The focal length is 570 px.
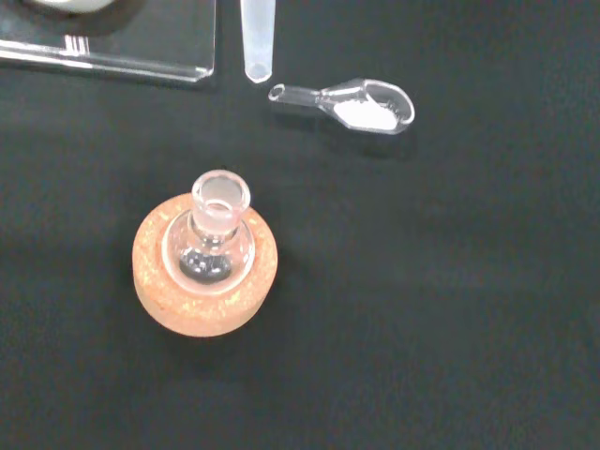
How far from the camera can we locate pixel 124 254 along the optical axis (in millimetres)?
331

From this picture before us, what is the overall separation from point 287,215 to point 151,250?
98 mm

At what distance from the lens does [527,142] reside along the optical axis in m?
0.452

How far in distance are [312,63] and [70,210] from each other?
0.208 metres

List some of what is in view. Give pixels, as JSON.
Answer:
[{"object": "small glass scoop", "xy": [360, 104]}]

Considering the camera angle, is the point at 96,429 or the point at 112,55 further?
the point at 112,55

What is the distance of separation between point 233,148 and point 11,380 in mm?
188

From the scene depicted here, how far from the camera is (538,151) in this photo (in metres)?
0.450

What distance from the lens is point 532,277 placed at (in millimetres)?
394

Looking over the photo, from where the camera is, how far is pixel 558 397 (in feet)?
1.170

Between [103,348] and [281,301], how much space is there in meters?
0.101

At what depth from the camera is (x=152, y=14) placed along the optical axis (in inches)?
16.27

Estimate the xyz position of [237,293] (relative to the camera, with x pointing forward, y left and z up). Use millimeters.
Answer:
(306, 35, -36)

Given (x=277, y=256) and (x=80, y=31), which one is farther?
(x=80, y=31)

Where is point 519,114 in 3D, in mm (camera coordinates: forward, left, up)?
(464, -175, 89)

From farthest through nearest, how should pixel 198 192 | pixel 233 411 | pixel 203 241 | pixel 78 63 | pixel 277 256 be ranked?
pixel 78 63 > pixel 277 256 > pixel 233 411 > pixel 203 241 > pixel 198 192

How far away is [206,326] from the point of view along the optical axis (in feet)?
0.999

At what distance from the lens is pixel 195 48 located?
41.0cm
